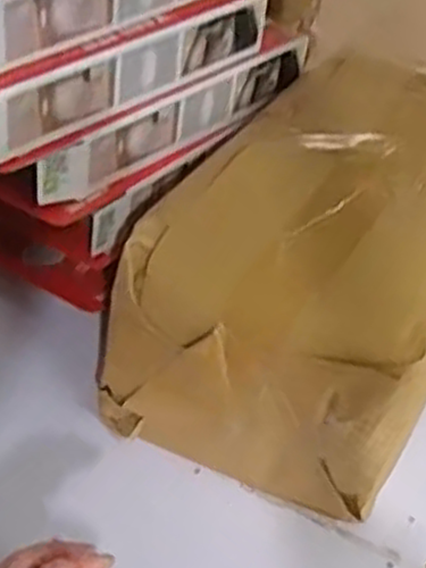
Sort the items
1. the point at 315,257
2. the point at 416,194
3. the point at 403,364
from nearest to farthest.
1. the point at 403,364
2. the point at 315,257
3. the point at 416,194

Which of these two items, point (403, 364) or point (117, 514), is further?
point (117, 514)

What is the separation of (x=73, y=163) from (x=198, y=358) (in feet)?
0.633

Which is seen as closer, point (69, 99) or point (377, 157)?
point (69, 99)

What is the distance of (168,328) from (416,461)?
271mm

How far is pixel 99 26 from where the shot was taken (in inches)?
26.48

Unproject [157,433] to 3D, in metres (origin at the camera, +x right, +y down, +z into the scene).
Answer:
(-0.048, 0.130, 0.710)

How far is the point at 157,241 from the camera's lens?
0.628m

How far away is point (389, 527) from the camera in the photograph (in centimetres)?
68.1

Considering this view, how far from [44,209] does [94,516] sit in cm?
25.5

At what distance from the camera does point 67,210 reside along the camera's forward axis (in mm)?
704

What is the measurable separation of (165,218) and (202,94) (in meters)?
0.197

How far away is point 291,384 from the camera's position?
60.2 centimetres

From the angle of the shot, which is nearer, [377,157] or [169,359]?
[169,359]

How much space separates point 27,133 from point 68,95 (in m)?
0.044

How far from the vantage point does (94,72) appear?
0.665 meters

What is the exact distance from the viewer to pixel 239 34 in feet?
2.591

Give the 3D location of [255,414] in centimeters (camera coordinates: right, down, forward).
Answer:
(3.3, 10.2, 63.7)

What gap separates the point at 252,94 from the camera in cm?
84.2

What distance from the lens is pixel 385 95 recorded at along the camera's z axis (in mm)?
812

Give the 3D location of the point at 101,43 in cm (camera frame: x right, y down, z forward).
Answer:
(-8.9, -19.1, 67.4)

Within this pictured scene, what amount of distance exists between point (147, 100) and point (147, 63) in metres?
0.033

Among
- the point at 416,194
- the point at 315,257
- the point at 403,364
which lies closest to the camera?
the point at 403,364
